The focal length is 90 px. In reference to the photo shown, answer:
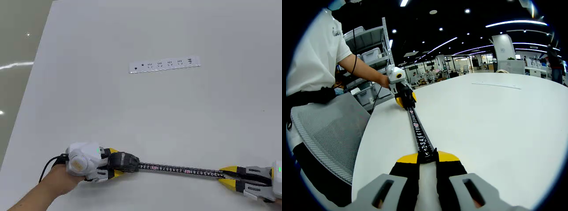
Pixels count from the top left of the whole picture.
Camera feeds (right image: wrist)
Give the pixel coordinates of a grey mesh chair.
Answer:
[326,132]

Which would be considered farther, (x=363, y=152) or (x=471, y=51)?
(x=471, y=51)

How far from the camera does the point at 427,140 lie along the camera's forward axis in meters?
0.146

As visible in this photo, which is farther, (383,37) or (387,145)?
(383,37)

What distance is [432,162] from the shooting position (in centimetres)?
11.4

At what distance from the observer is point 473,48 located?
4.615 meters

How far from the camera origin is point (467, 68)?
4880mm

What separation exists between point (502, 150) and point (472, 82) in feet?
1.675

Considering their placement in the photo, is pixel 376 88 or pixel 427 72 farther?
pixel 427 72

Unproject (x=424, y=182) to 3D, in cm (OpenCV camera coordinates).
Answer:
(-0.5, 9.1, 8.8)

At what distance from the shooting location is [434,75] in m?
5.297

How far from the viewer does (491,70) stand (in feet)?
14.300

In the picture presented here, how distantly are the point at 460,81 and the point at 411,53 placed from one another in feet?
18.385

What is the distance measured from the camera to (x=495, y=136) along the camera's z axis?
11.9 cm

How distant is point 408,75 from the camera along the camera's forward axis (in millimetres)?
5524

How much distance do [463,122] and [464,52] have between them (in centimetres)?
640.3

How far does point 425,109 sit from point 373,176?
24.7 centimetres

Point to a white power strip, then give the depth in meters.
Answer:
[497,85], 0.356 meters

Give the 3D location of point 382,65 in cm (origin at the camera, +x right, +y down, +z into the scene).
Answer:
(-74.3, -71.6, 126.0)
